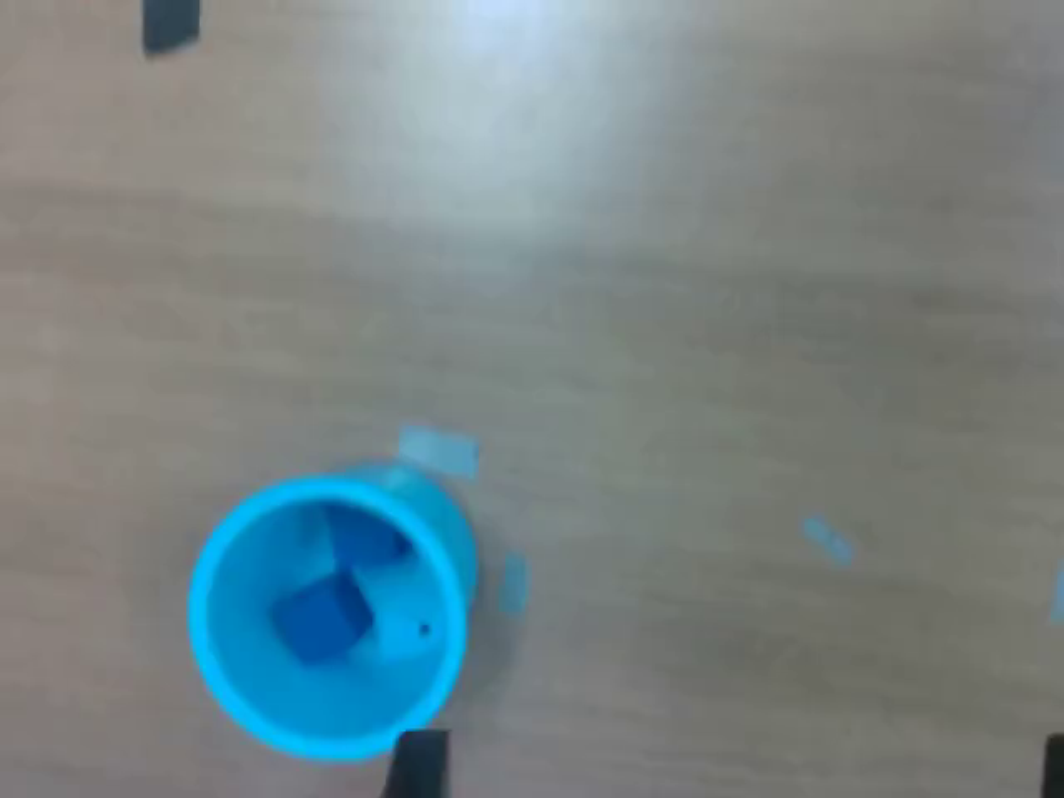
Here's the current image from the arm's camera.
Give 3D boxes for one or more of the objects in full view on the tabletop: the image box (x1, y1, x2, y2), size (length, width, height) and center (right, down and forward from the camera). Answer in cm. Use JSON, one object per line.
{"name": "blue cup", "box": [188, 462, 477, 761], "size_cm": [9.8, 9.8, 7.4], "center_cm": [-6.8, 7.2, 39.2]}

